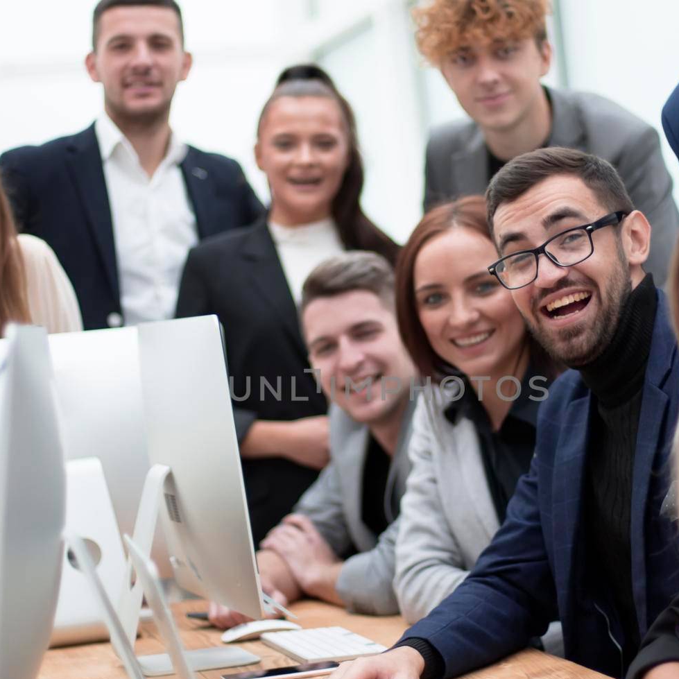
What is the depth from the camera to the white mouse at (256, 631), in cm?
227.3
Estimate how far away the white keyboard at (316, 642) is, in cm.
209.2
